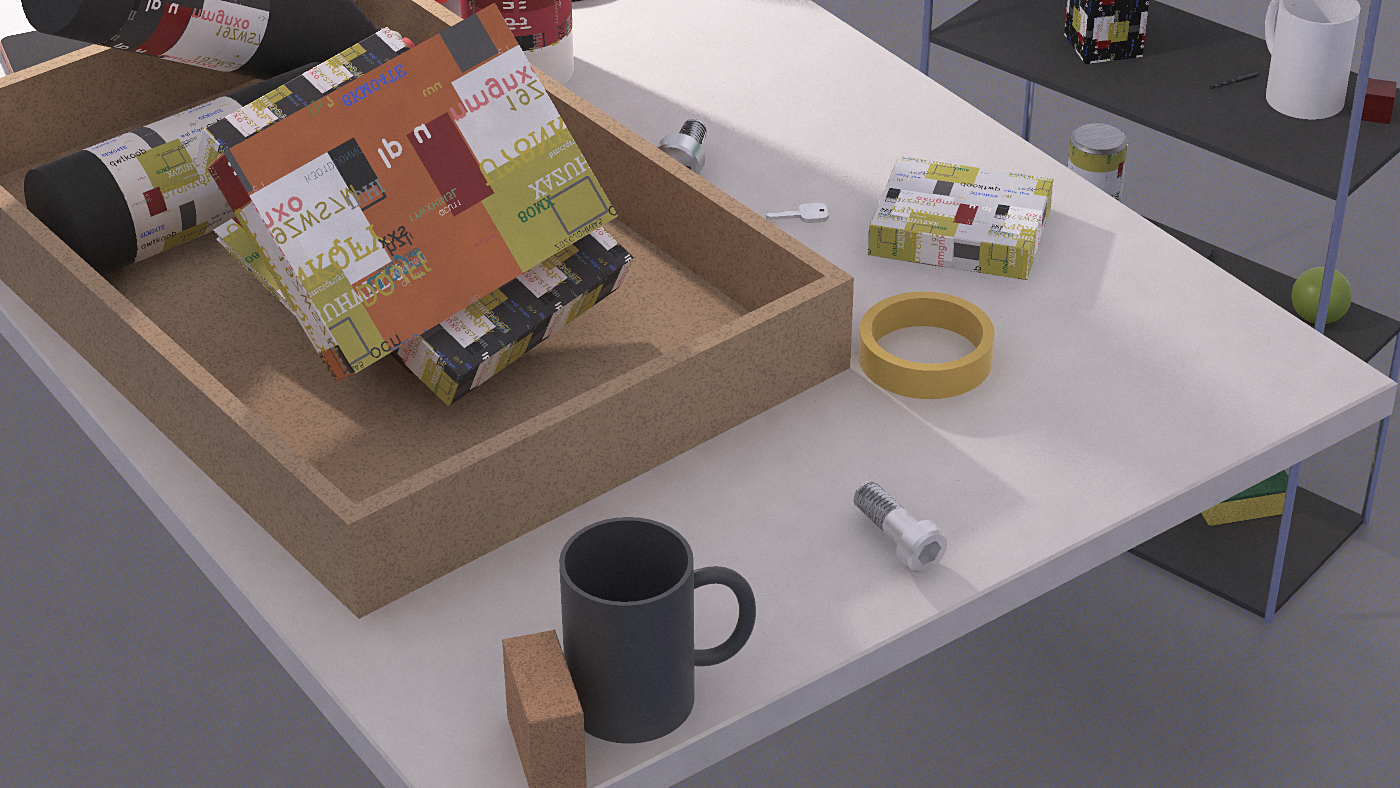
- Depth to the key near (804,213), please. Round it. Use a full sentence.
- The key near (804,213) appears at a camera distance of 1.9 metres.
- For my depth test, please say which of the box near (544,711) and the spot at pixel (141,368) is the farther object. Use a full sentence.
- Depth comparison of the box near (544,711) and the spot at pixel (141,368): the farther is the spot at pixel (141,368).
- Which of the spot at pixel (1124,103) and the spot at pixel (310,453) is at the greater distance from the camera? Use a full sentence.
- Ranking the spot at pixel (1124,103) and the spot at pixel (310,453) by depth, the farther comes out as the spot at pixel (1124,103).
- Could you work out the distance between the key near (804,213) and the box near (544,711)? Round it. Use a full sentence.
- The distance separating the key near (804,213) and the box near (544,711) is roughly 0.6 metres.
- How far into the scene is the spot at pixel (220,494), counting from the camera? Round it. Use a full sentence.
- In camera coordinates, the spot at pixel (220,494) has a depth of 1.7 metres.
